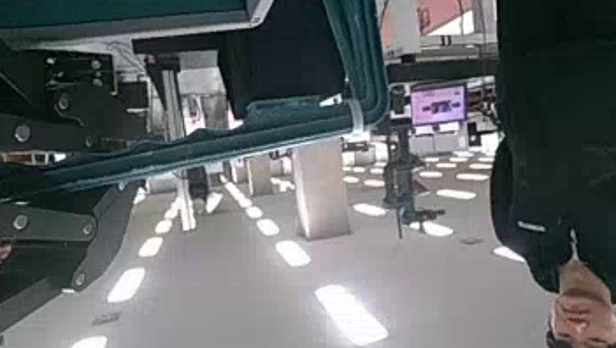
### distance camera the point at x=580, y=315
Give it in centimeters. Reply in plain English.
The distance from the camera to the point at x=580, y=315 is 105.0 cm.

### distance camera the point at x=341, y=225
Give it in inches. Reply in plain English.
The distance between the lens and the point at x=341, y=225 is 247.0 in.

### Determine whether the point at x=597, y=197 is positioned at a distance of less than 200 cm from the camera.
yep

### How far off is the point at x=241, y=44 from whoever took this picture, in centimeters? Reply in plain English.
Seen from the camera, the point at x=241, y=44 lies at a depth of 216.9 cm.

